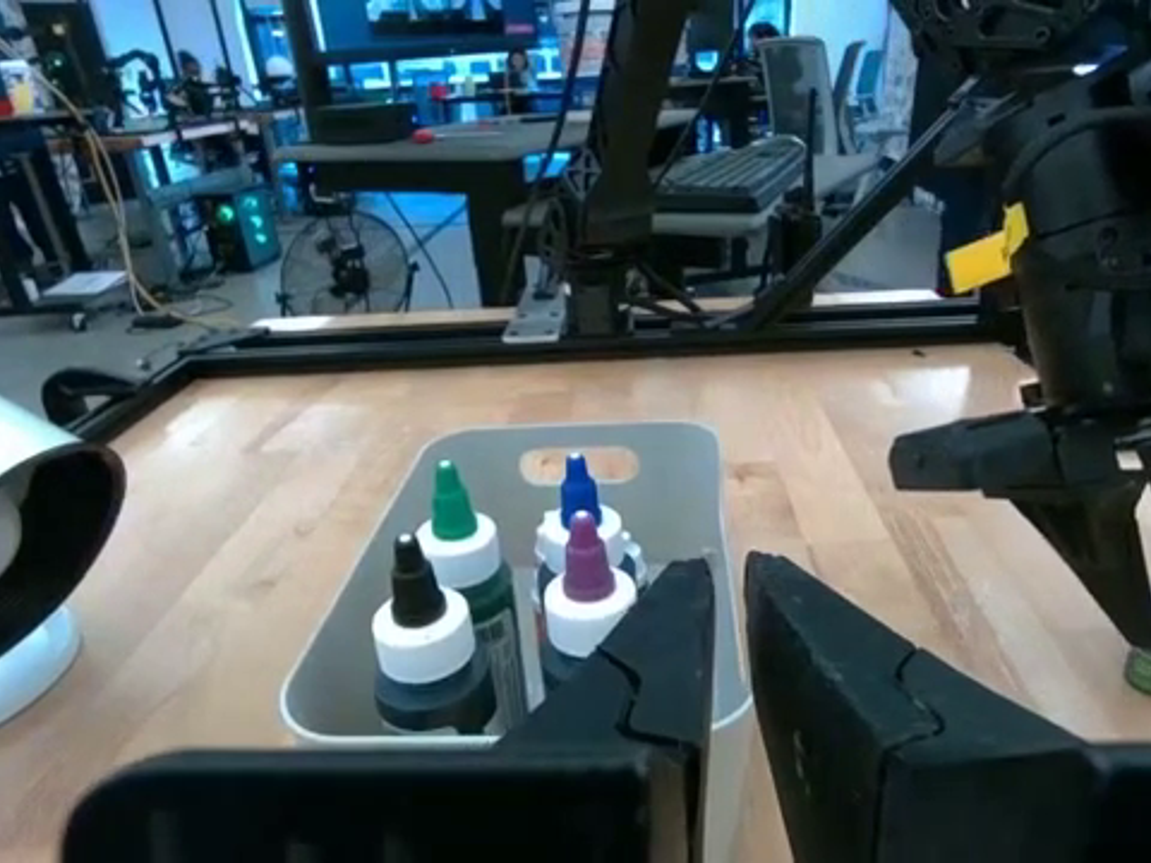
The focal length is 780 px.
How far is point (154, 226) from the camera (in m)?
3.800
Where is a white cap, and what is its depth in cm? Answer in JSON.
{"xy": [420, 655], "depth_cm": 21.9}
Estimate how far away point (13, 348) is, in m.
3.227
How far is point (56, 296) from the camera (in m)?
3.587
